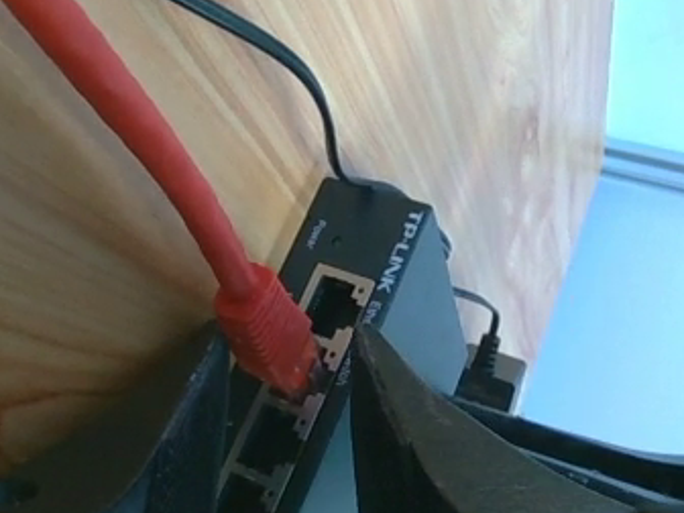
> How far left or right of the fingertips is the red plug near column 265, row 326?
Left 3 millimeters.
